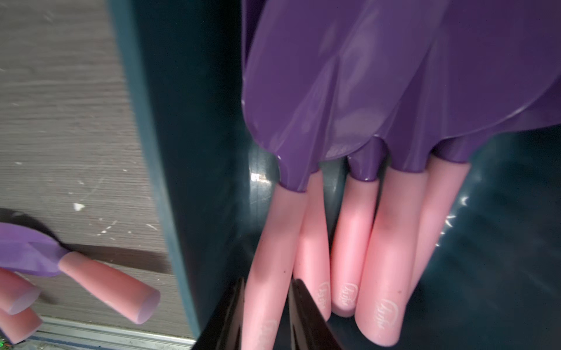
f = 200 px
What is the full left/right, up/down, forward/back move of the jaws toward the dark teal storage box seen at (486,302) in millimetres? right: 116mm / down: 16mm / forward: 5mm
